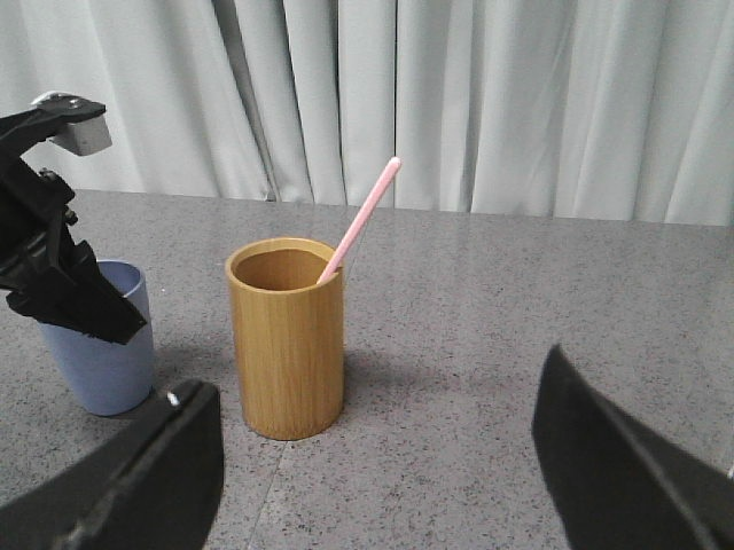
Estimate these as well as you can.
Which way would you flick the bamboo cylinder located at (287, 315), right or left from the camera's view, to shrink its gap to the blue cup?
left

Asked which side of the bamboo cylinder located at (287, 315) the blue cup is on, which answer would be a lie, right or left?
right

